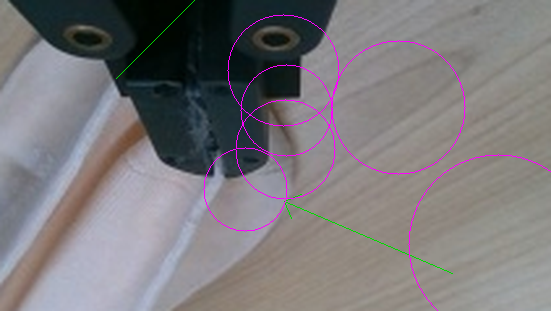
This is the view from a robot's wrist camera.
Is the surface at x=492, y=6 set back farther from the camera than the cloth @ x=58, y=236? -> No.
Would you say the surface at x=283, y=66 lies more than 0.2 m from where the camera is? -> No.
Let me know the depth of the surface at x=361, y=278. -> 0.172 m.
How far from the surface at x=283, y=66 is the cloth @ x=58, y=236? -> 0.095 m.
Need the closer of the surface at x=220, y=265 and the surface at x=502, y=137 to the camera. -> The surface at x=502, y=137.
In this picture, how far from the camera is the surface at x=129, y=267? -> 0.152 m.
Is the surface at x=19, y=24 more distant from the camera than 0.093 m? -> Yes.
